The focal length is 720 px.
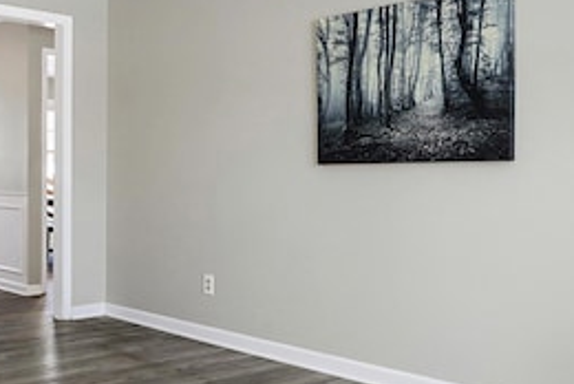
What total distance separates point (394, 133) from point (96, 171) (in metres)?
2.53

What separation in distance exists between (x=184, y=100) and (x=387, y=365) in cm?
215

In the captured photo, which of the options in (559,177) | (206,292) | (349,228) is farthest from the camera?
(206,292)

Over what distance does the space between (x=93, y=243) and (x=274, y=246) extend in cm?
172

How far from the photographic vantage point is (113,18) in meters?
5.35

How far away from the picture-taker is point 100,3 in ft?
17.5

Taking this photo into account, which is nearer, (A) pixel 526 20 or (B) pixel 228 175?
(A) pixel 526 20

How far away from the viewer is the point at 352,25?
392 centimetres

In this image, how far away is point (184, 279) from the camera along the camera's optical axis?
4.88 metres

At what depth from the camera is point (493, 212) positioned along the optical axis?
3.53 meters

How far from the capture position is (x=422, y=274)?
3.75 meters

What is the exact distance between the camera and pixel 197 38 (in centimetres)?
474

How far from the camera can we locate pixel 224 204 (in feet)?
15.2

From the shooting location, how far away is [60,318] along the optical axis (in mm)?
5140

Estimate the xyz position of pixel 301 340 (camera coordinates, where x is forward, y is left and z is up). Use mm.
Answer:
(4228, -56, -848)

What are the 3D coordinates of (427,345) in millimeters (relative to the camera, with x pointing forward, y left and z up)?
(3748, -652, -746)

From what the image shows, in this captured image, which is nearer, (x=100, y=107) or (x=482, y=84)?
(x=482, y=84)

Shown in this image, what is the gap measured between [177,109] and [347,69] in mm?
1418

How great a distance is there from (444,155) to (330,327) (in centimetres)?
115

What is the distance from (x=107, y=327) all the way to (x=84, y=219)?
848 millimetres

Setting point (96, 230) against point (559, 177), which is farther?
point (96, 230)

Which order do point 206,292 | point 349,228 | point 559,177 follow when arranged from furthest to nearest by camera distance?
point 206,292, point 349,228, point 559,177

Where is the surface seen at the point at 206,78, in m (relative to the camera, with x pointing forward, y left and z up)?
(4.70, 0.54, 0.75)
